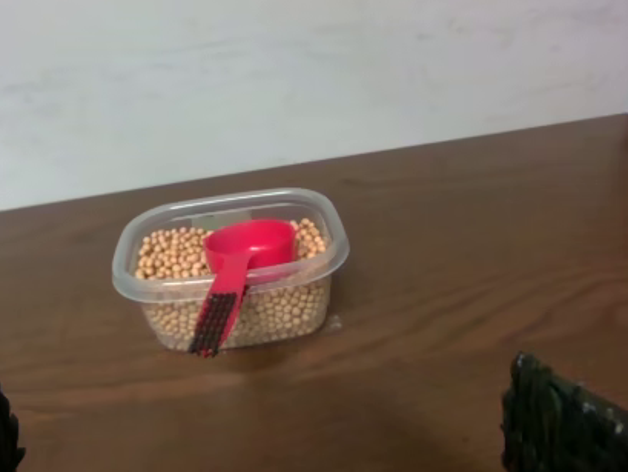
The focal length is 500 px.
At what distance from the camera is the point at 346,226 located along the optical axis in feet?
1.606

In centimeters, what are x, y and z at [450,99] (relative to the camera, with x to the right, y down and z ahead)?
(16.5, -16.8, 64.1)

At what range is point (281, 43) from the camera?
558 mm

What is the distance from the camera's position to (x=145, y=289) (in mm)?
298

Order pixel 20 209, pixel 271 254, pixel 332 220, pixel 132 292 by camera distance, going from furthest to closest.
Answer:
pixel 20 209
pixel 332 220
pixel 271 254
pixel 132 292

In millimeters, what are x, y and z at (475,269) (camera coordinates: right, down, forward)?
(127, 27, 418)

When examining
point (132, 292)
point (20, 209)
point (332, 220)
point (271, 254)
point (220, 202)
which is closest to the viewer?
point (132, 292)

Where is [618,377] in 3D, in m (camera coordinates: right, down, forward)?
(0.177, 0.083, 0.316)

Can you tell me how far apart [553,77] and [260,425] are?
22.90 inches

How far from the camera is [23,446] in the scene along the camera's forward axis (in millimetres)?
281

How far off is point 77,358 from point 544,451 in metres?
0.341

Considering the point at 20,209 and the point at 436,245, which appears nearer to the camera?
the point at 436,245

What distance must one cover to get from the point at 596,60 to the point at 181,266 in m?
0.593

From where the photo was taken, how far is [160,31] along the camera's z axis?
51.9 cm

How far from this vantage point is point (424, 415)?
29.6 centimetres

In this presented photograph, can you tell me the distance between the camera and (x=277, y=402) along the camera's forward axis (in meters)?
0.308

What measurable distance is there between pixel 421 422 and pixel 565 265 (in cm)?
20.1

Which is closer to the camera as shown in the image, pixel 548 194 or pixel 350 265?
pixel 350 265

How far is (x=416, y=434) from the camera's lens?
0.285 meters

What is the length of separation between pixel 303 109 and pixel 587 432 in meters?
0.557

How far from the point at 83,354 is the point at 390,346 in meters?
0.222

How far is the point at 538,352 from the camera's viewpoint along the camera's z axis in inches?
13.21

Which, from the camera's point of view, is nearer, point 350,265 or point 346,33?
point 350,265
